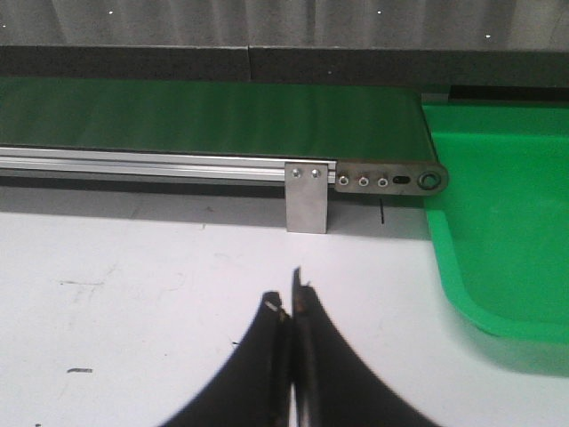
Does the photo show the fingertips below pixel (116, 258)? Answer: yes
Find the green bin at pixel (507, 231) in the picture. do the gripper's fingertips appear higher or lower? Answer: lower
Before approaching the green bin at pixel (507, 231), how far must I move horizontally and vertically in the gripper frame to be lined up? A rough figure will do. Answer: 7 inches right, 3 inches down
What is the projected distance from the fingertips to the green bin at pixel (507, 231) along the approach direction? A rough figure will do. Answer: approximately 9 inches
